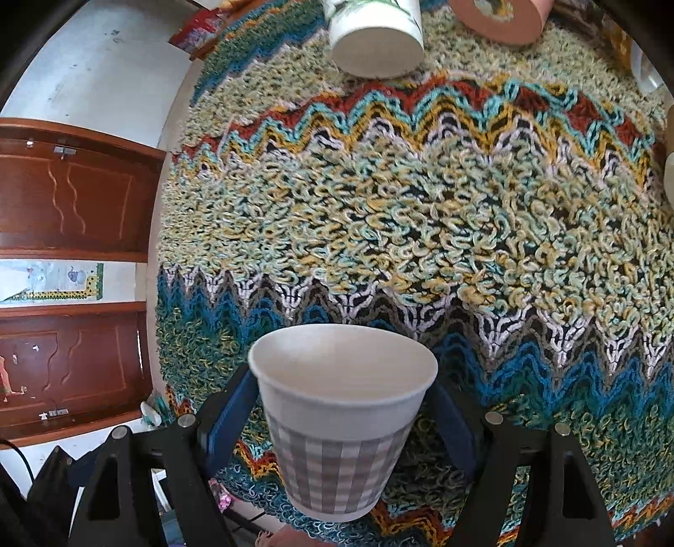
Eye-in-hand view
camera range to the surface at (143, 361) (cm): 160
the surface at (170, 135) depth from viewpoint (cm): 146
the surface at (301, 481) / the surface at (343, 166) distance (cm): 16
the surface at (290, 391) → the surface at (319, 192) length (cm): 11
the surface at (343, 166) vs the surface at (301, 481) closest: surface at (301, 481)
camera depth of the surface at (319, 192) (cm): 14
